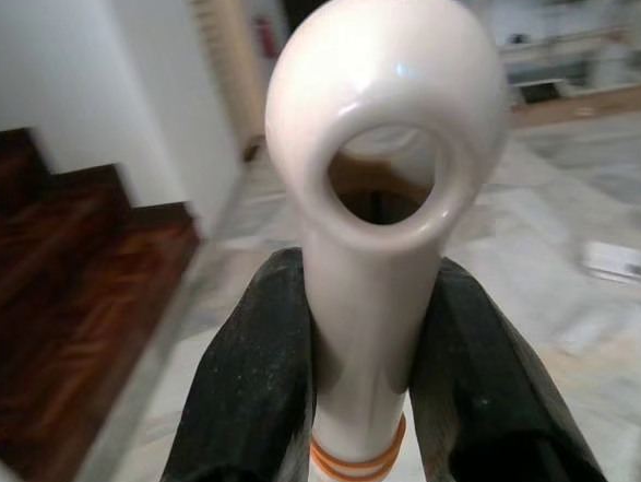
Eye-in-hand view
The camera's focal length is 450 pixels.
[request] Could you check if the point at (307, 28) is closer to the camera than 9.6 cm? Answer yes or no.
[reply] yes
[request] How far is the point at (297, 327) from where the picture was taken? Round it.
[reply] 7 cm
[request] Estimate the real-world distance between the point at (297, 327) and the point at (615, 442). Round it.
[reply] 101 cm
